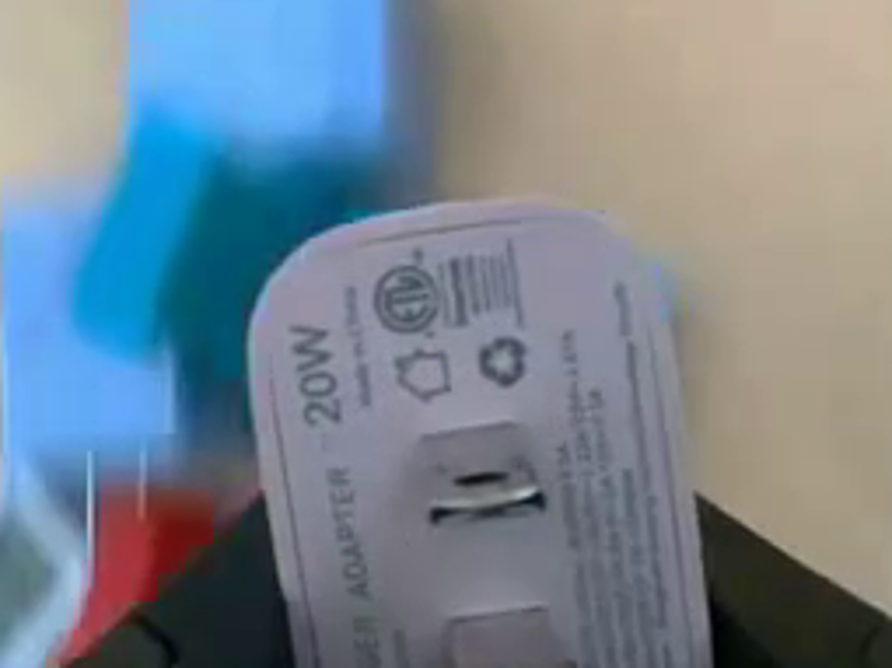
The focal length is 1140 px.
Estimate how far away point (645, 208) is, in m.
0.207
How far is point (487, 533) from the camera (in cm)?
7.2
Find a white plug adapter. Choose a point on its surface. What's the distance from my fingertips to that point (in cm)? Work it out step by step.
Where the fingertips would meet: pixel (485, 520), depth ≈ 10.9 cm
White plug adapter: pixel (480, 519), depth ≈ 7.2 cm
Forward = object depth - fingertip depth = 7.2 - 10.9 = -3.7 cm
Right of the fingertips ≈ -0.4 cm
Down from the fingertips ≈ -0.6 cm
Straight-line distance = √(forward² + right² + down²) = √((-3.7)² + (-0.4)² + (-0.6)²) = 3.8 cm
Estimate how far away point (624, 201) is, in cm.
20.8
